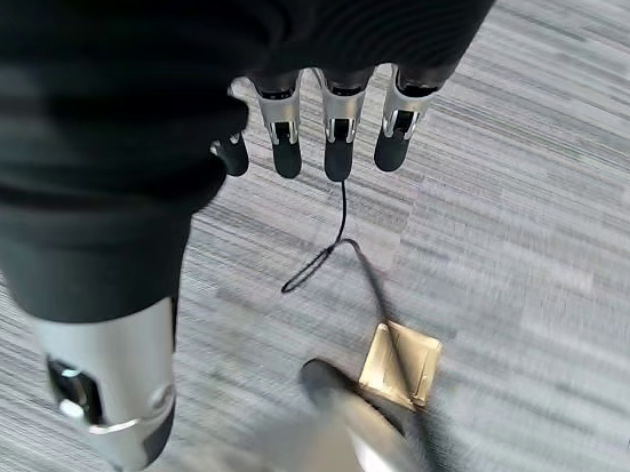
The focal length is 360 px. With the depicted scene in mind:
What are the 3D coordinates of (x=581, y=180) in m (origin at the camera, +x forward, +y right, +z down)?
(0.680, 0.490, -0.102)

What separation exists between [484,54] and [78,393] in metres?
0.869

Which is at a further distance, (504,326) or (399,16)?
(504,326)

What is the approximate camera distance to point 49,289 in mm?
54

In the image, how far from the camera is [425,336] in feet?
1.933

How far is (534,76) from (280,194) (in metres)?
0.553

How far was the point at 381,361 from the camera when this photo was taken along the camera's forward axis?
22.64 inches

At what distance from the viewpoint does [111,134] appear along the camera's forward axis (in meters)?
0.047

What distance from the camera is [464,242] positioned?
0.638 meters

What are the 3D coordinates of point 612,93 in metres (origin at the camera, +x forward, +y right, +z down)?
(0.727, 0.579, -0.277)

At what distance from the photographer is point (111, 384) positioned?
0.065 meters

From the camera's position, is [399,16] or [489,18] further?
[489,18]

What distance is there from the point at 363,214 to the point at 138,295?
1.946 feet

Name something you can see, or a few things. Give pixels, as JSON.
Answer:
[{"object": "brass floor plate", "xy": [414, 356]}]

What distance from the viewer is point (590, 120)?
0.711m

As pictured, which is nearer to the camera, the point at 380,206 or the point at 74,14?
the point at 74,14

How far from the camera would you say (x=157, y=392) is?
0.237 feet

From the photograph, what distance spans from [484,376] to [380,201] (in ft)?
1.110
